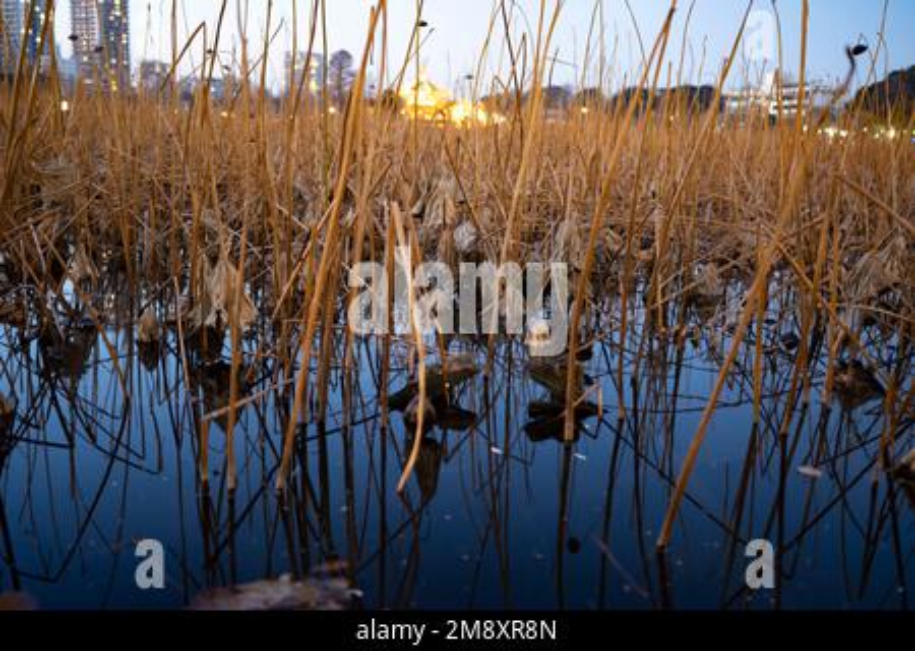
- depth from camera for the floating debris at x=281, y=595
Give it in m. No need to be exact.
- Depth: 1.79 m.
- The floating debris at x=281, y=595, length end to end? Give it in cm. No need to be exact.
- 27 cm or so.
